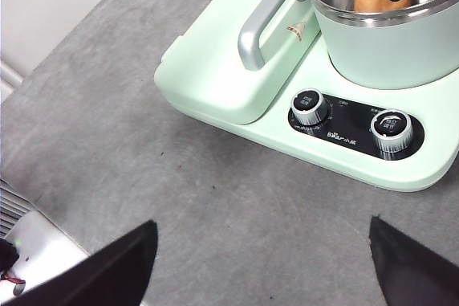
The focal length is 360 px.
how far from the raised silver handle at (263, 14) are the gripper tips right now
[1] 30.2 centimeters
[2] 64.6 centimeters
[1]
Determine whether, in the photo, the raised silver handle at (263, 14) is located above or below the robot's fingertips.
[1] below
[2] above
[2]
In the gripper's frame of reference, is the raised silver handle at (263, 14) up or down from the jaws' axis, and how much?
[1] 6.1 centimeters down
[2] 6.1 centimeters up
[2]
